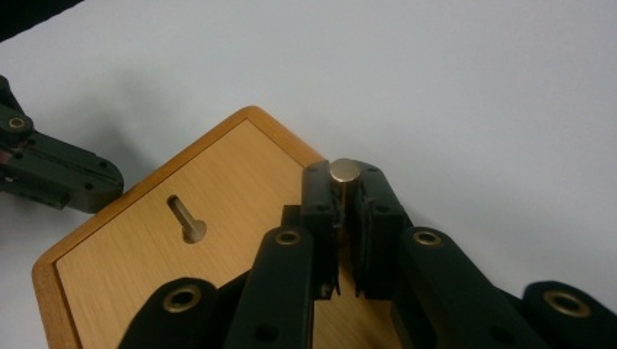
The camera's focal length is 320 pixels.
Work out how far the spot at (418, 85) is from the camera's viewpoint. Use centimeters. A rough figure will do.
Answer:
18 centimeters
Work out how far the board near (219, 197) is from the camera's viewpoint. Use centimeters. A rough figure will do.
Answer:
13 centimeters
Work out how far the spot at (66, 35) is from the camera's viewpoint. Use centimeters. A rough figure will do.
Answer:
31 centimeters
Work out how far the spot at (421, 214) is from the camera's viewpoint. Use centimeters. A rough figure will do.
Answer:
13 centimeters
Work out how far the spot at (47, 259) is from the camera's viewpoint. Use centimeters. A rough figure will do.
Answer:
13 centimeters
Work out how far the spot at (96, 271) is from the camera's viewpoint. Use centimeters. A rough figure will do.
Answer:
13 centimeters
